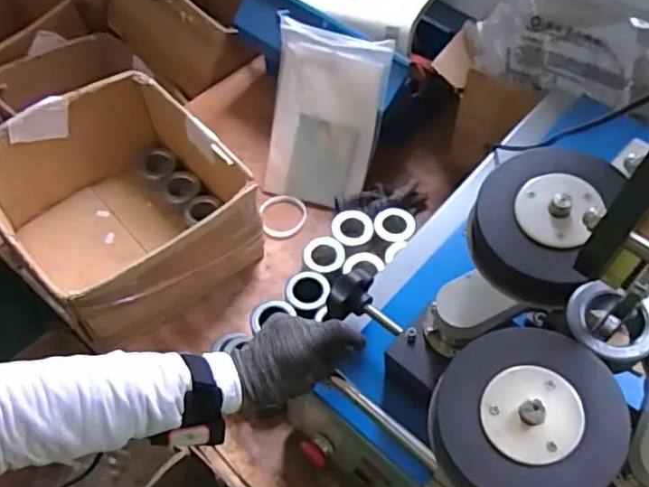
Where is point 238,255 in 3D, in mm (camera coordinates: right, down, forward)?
(-131, 22, 908)

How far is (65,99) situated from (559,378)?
31.80 inches

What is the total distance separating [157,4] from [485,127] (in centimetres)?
67.6

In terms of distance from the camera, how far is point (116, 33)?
4.234 ft

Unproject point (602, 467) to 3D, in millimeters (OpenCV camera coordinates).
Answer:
(189, 153, 386)

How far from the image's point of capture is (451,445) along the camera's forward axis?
0.410 meters

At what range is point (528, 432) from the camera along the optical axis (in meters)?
0.403

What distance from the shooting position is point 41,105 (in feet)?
2.964

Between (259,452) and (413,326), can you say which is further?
(259,452)

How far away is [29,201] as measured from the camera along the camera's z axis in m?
0.984

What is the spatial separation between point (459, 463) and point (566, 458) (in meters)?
0.072

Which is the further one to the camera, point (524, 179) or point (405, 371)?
point (405, 371)

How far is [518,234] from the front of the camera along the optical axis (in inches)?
19.45

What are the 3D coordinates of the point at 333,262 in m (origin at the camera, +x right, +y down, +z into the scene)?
(0.014, 0.034, 0.959)

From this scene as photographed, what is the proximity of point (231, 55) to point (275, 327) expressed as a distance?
821mm

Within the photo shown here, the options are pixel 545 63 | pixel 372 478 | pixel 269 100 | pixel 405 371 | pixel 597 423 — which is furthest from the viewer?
pixel 269 100

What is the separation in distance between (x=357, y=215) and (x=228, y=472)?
450mm

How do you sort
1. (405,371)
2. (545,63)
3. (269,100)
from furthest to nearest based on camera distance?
1. (269,100)
2. (545,63)
3. (405,371)

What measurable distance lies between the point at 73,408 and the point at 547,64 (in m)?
0.813

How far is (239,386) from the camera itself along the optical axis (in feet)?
1.711

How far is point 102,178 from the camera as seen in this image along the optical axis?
1.024 m

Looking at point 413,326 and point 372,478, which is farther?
point 372,478

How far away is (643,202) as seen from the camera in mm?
372
